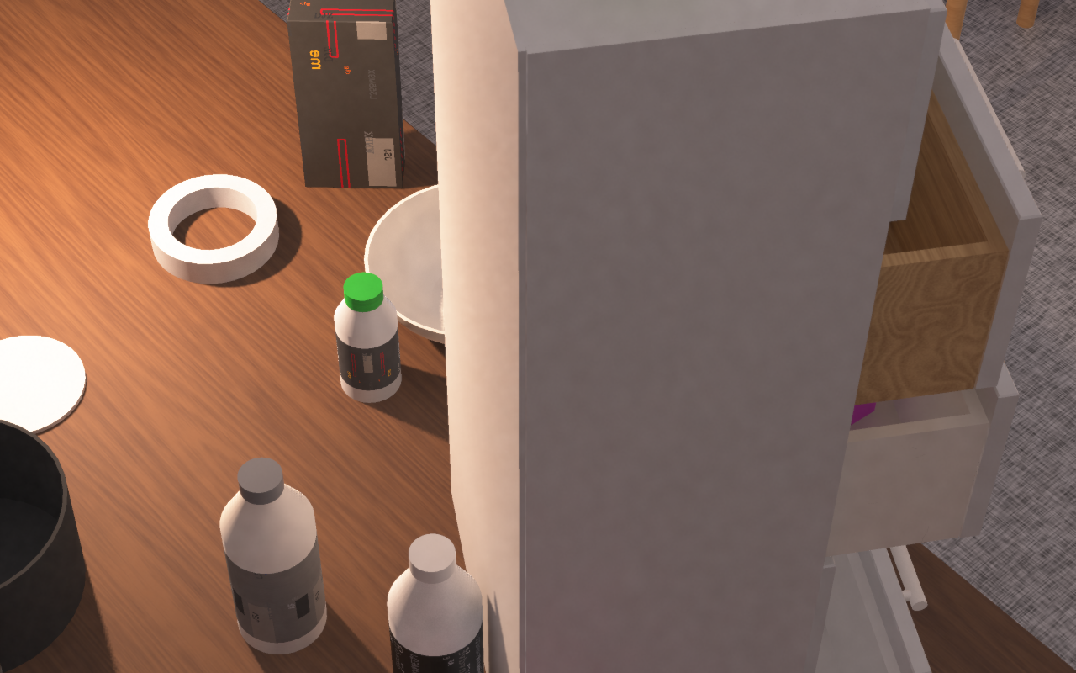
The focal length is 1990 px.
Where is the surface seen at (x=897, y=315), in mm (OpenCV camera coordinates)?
(180, -11, 1000)

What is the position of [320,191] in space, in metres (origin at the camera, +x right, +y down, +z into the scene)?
(-0.191, -0.127, 1.748)

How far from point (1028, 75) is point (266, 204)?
174.6 centimetres

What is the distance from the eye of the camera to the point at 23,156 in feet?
5.826

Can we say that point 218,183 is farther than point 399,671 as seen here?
Yes

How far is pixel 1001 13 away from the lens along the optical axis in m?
3.207

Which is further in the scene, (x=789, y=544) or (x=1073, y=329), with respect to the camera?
(x=1073, y=329)

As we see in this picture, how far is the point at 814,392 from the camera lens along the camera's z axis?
1018 mm

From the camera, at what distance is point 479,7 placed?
933 mm

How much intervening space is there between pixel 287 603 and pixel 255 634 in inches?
1.91

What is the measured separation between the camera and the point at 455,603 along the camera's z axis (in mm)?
1286

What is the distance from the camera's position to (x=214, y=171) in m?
1.765

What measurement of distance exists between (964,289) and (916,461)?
0.448ft

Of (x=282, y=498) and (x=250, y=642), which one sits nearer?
(x=282, y=498)

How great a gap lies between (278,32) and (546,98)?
1.102 metres

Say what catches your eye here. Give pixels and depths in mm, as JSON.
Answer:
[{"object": "bottle", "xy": [435, 612], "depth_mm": 1282}]

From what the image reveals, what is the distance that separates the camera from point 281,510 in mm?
1336

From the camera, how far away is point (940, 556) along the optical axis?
2487mm
